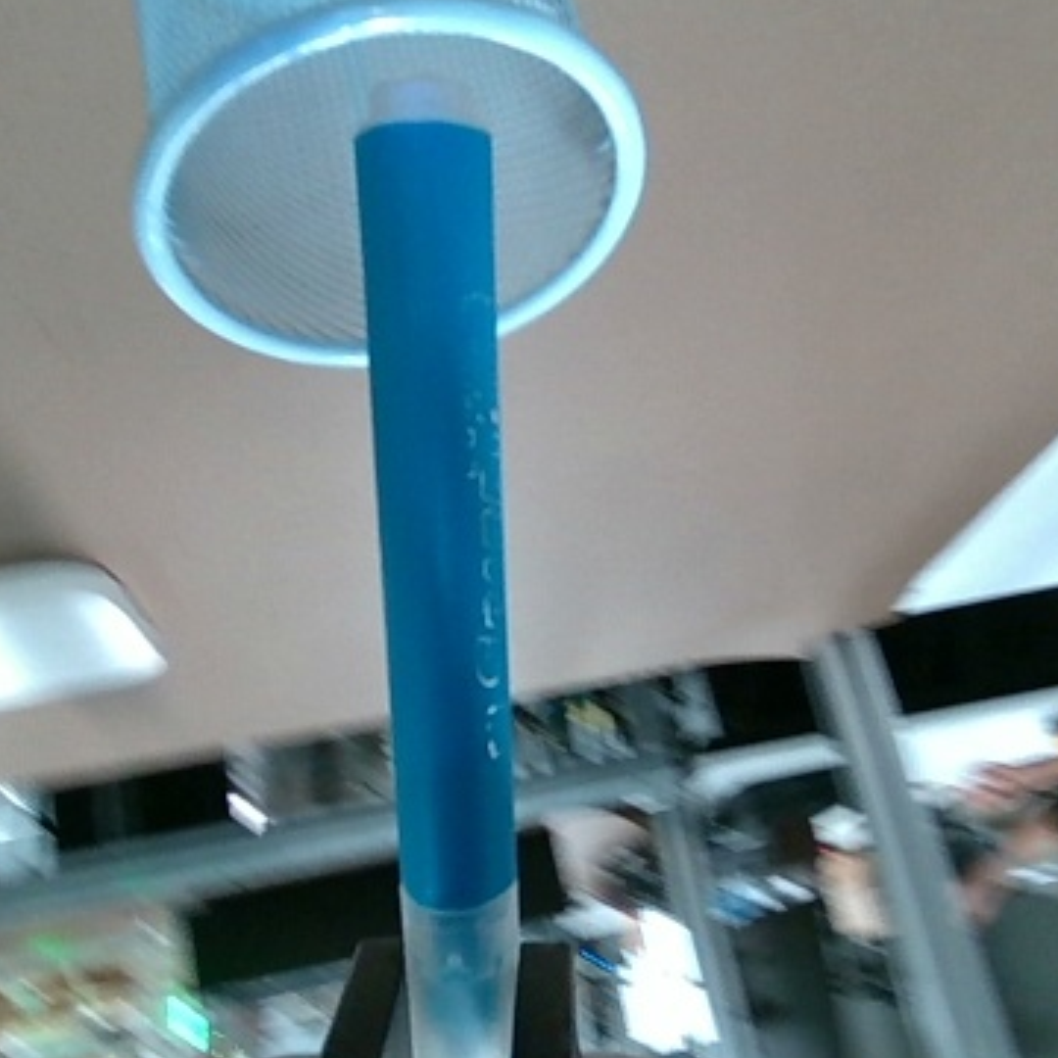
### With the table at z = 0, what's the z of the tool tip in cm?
About 22.5 cm.

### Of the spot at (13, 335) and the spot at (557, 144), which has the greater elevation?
The spot at (557, 144).

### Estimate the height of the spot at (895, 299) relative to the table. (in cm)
About 0.0 cm.

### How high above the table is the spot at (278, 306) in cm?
About 9.1 cm.

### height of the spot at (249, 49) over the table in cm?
About 9.5 cm.

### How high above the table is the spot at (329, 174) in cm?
About 7.2 cm.

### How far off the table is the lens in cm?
About 23.0 cm.

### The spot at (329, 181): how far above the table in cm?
About 7.2 cm.

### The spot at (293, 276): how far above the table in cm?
About 8.5 cm.

